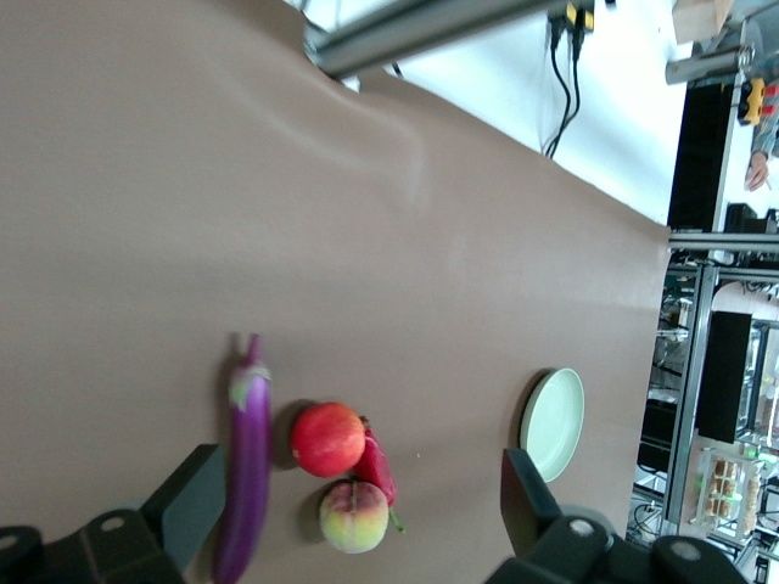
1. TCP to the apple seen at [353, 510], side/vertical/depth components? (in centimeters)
Left by 3.5 cm, down by 21.0 cm, forward by 34.9 cm
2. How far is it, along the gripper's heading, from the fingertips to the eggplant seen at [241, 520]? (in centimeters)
Approx. 27.3 cm
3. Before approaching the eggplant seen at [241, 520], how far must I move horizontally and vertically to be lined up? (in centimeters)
Left by 13.6 cm, down by 17.7 cm
